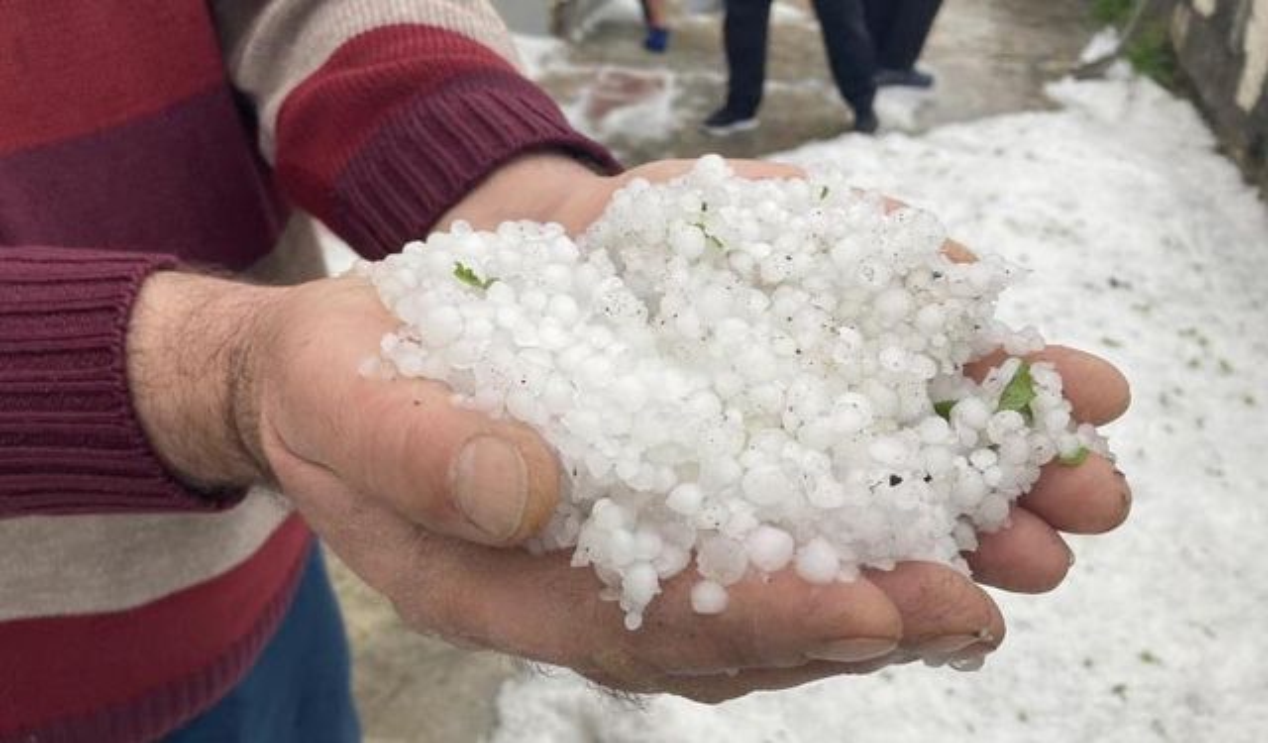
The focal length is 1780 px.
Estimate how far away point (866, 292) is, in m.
0.382
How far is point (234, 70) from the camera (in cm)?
44.2
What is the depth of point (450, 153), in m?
0.416
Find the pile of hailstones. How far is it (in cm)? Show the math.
Position in the image: (739, 377)
Edges: (359, 270), (1102, 448)
Size in the image = sqrt((1102 - 359)^2 + (448 - 270)^2) = 764 px
Real size ≈ 15.5 cm
Distance from the camera = focal length * real size / size in the image = 1780 * 15.5 / 764 = 36.1 cm
